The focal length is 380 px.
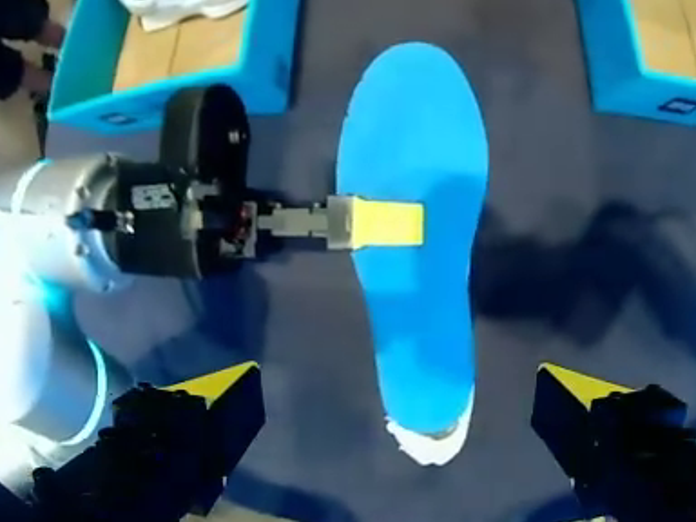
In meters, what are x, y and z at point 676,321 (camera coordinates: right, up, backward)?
(0.459, -0.099, -0.387)

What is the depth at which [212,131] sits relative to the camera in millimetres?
197

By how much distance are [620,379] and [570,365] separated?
0.090 metres

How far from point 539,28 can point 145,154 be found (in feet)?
2.033

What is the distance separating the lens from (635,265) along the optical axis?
399 millimetres

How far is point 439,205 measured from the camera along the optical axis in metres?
0.204

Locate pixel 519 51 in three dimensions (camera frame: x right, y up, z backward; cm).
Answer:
(21.9, 27.5, -40.9)

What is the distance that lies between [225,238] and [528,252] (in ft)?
1.213

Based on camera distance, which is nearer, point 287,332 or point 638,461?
point 638,461

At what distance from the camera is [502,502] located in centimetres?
46.3

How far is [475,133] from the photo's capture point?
207 mm

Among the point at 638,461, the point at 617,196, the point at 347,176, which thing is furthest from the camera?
the point at 617,196

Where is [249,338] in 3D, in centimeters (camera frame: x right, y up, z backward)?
(-14.1, -10.9, -52.2)

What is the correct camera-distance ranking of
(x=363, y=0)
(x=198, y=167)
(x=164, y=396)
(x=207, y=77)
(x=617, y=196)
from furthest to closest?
(x=363, y=0), (x=617, y=196), (x=207, y=77), (x=198, y=167), (x=164, y=396)

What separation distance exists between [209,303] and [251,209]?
1.252ft

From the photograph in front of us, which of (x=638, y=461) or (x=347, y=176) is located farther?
(x=347, y=176)

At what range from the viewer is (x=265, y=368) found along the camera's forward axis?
52.0 centimetres

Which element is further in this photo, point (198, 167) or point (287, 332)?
point (287, 332)

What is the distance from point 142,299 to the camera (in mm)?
562

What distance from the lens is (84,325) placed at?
60.8 centimetres

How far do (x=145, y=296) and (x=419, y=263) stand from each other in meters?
0.516

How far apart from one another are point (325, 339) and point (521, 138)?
1.184 feet

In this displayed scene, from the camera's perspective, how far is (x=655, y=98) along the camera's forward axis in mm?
305
